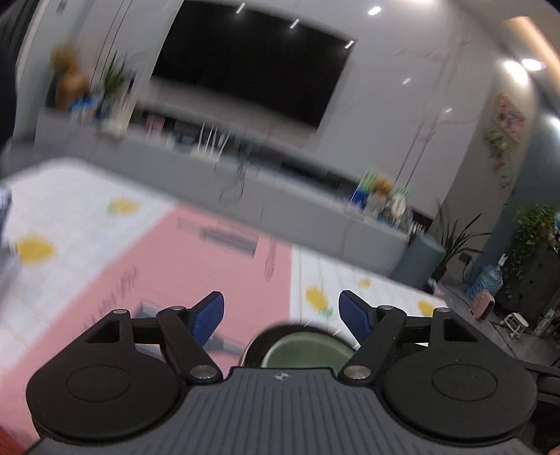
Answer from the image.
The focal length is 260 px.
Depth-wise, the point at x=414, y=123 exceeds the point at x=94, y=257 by 1.3 metres.
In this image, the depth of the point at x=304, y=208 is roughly 1.7 metres.
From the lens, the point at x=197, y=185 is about 1.6 metres away.
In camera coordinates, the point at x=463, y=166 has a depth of 1.7 metres.
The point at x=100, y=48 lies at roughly 1.4 metres from the camera.
